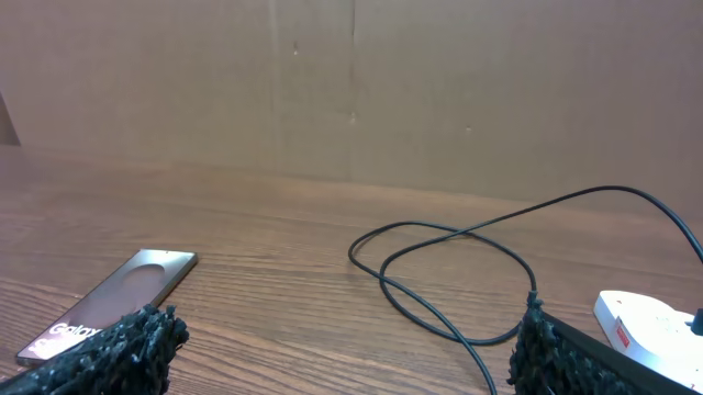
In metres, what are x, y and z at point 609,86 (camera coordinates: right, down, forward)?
(0.370, -0.156, 0.501)

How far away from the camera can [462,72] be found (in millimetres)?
543

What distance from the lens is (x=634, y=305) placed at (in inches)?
12.88

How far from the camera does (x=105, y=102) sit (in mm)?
733

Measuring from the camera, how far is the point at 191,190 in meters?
0.623

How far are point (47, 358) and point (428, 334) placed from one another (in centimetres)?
32.8

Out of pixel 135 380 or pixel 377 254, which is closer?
pixel 135 380

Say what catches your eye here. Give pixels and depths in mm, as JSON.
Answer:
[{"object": "brown cardboard wall", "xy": [352, 89], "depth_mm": 596}, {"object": "phone", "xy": [110, 302], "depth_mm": 355}]

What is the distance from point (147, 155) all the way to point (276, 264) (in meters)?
0.506

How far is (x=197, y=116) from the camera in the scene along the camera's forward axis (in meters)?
0.690

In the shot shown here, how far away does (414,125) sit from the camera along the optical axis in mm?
593

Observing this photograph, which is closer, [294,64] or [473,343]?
[473,343]

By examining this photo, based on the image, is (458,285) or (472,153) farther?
(472,153)

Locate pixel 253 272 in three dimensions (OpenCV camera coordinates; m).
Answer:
(-0.110, 0.089, 0.413)

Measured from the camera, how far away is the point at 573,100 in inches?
20.42

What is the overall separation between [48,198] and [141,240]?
26.3 cm

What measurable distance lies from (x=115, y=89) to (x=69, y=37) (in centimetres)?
12.5

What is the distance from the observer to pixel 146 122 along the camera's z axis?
2.382 ft
